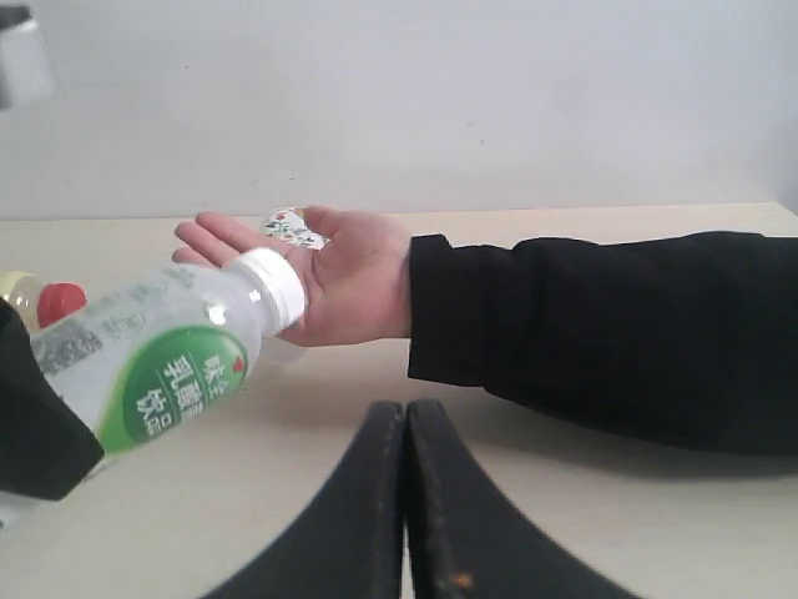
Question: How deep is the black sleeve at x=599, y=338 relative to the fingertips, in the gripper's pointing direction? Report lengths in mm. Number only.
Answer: 186

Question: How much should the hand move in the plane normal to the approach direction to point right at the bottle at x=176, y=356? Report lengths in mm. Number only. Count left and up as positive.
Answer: [79, -30]

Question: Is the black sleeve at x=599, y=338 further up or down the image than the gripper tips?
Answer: up

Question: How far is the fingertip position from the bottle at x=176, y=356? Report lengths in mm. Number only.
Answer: 127

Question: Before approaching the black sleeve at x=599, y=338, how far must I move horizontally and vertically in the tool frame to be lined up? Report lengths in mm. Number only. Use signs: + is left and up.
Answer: [-105, -69]

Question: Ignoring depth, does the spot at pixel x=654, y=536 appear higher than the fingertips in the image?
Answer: no

